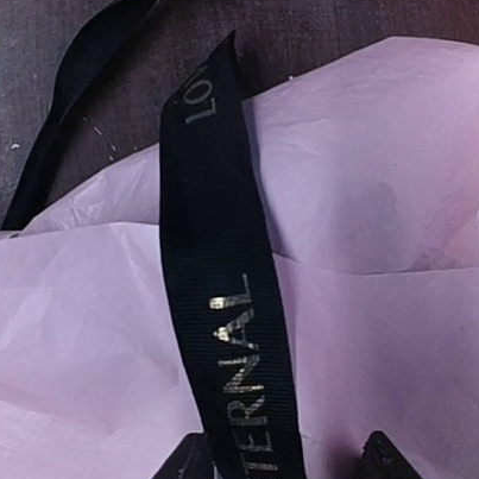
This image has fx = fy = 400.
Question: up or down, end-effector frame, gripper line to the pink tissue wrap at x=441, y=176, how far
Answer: 5.8 centimetres up

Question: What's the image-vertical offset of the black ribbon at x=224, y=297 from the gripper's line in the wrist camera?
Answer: 4.0 centimetres up

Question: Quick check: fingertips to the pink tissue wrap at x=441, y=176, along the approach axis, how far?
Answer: Approximately 4.9 centimetres

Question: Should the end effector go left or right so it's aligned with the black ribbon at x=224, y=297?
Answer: Left

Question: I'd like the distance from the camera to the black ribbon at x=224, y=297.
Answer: Approximately 8.7 centimetres

